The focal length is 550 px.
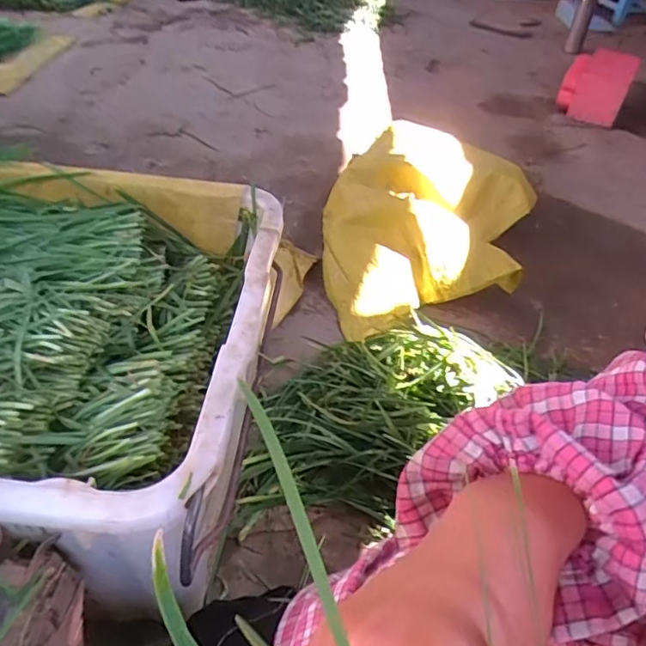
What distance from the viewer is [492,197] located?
3.838ft

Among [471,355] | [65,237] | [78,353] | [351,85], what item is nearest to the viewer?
[78,353]

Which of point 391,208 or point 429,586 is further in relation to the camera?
point 391,208

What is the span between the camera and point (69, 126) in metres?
1.592

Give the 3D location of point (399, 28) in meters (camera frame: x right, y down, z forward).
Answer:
(0.282, -1.091, 2.050)

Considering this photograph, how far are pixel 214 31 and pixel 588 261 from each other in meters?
1.636

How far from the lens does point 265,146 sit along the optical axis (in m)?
1.433

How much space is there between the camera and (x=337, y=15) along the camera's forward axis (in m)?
2.125

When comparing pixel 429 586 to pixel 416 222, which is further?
pixel 416 222

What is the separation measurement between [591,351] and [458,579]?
0.973 meters

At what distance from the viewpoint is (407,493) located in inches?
10.16

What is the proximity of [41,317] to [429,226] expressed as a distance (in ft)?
2.360

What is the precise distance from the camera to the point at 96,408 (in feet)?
1.681

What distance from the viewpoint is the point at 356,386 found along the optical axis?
88.5cm

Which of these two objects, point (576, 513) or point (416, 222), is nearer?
point (576, 513)

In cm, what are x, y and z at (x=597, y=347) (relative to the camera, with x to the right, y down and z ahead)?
(51.7, 4.6, 104.1)

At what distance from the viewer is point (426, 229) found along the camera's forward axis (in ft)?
3.459

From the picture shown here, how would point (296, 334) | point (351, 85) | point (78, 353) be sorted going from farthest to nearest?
1. point (351, 85)
2. point (296, 334)
3. point (78, 353)

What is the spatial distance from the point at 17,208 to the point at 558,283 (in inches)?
38.54

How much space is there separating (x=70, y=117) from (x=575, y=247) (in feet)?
4.741

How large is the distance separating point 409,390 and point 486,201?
52.1 cm

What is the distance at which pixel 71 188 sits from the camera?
2.378ft

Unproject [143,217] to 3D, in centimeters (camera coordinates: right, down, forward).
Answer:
(-23.8, -14.0, 73.6)
